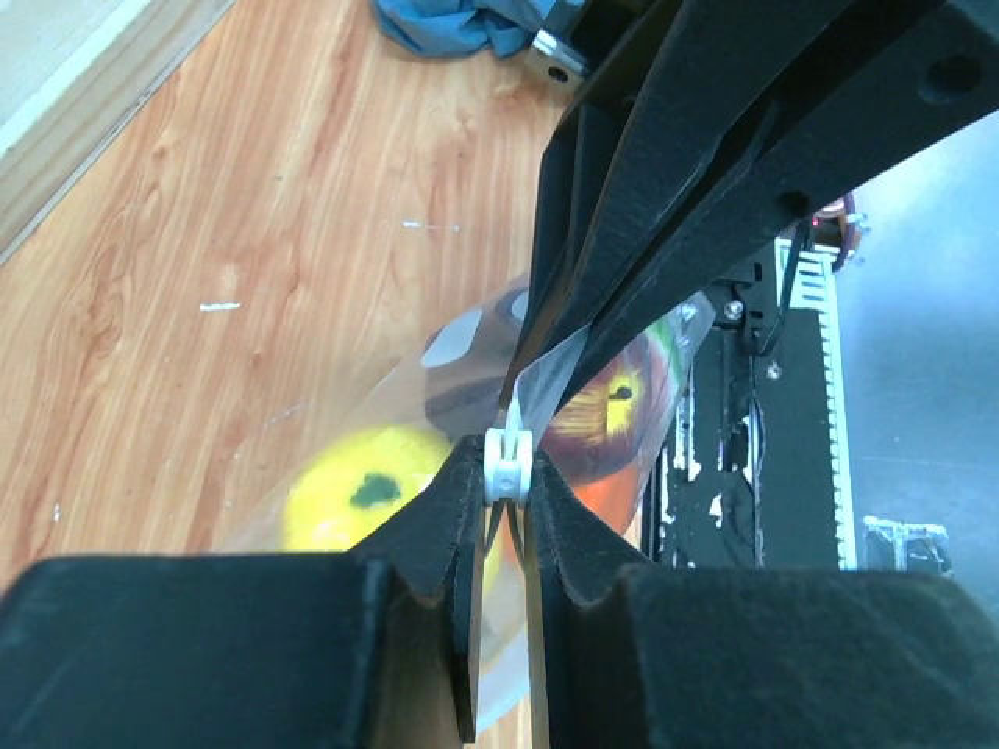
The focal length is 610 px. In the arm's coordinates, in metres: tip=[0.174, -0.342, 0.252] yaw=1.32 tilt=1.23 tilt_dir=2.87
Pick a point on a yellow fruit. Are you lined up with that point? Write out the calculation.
Yellow fruit: at (362, 479)
Where the gripper would land if lowered straight down: (505, 455)
Error right in the image: about -0.045 m
Error up in the image: about 0.004 m
Image right, in the arm's axes = (cos(yaw), sin(yaw)) = (cos(1.32), sin(1.32)) = (0.248, 0.969)
Image up, in the arm's axes = (-sin(yaw), cos(yaw)) = (-0.969, 0.248)
Move = error right * image right + error up * image up = -0.045 * (0.248, 0.969) + 0.004 * (-0.969, 0.248) = (-0.015, -0.043) m
New position = tip + move = (0.174, -0.342) + (-0.015, -0.043) = (0.159, -0.385) m
Distance to move = sqrt((-0.015)^2 + (-0.043)^2) = 0.046 m
Lined up (within 0.02 m)? 0.046 >= 0.02, so no
